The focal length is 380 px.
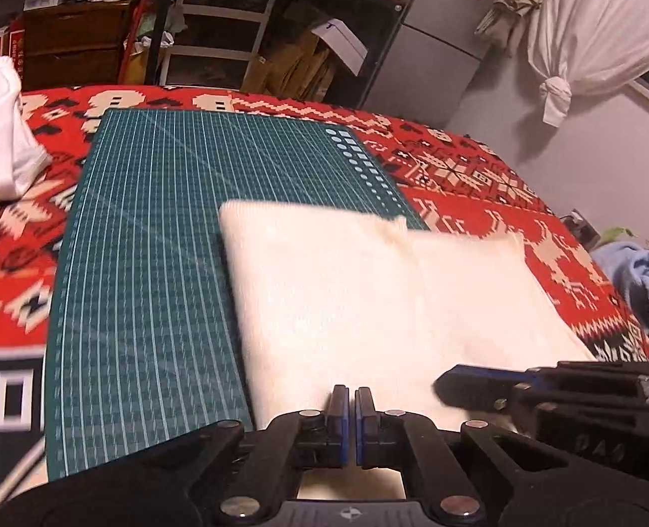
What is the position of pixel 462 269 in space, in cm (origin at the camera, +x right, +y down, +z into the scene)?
(11.0, 0.3, 28.7)

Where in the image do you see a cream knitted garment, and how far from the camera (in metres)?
(381, 307), 0.213 metres

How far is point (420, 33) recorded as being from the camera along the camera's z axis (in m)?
1.39

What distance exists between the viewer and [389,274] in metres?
0.23

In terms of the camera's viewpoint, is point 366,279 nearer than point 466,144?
Yes

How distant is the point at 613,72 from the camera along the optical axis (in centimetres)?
96.0

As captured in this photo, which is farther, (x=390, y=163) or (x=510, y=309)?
(x=390, y=163)

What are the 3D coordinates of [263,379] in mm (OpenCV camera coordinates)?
(-28, 51, 160)

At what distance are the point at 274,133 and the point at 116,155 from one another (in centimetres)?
17.2

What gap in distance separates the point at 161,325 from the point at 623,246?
0.78 m

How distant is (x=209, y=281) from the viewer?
21.4cm

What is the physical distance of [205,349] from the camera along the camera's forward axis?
7.13 inches

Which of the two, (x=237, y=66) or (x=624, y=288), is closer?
(x=624, y=288)

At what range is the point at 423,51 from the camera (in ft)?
4.81

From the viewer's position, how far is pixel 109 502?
0.163ft

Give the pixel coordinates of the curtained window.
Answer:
(617, 26)

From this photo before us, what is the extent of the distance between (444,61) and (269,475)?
186.2cm

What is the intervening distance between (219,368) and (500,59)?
6.289 ft

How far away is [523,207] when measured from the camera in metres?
0.49

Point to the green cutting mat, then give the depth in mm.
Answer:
(151, 272), 204 mm
